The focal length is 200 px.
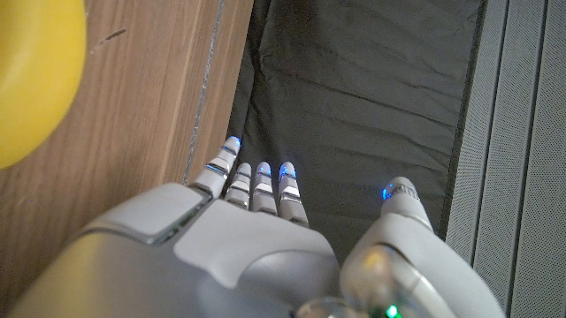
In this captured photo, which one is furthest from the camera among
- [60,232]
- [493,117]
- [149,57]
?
[493,117]

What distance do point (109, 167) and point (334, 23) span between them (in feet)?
2.378

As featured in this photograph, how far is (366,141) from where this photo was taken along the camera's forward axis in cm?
66.5

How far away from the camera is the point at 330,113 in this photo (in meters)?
0.646

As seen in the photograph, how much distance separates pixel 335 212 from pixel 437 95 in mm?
541

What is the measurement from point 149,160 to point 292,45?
569mm

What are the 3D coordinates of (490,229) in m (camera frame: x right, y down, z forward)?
(1.206, 0.346, 1.163)

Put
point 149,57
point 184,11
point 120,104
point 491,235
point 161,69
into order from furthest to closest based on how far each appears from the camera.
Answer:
point 491,235, point 184,11, point 161,69, point 149,57, point 120,104

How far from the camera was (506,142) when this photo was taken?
49.22 inches

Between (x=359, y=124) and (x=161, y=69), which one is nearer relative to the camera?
(x=161, y=69)

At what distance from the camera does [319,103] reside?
0.641 meters

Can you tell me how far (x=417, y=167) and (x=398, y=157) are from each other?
3.26 inches

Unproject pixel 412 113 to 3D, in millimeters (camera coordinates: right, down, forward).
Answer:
(445, -171, 694)

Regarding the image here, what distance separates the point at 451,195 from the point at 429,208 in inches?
3.99

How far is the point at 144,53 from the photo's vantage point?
17.7 centimetres

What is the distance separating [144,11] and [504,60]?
195.7cm

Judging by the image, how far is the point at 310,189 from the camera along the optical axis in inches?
24.96

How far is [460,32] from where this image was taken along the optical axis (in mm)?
731

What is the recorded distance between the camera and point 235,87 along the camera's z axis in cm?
58.9

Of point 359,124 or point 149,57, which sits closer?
point 149,57

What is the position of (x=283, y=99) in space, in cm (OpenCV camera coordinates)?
(-1.0, -19.6, 62.5)

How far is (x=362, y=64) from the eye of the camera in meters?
0.666

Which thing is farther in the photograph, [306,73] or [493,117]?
[493,117]
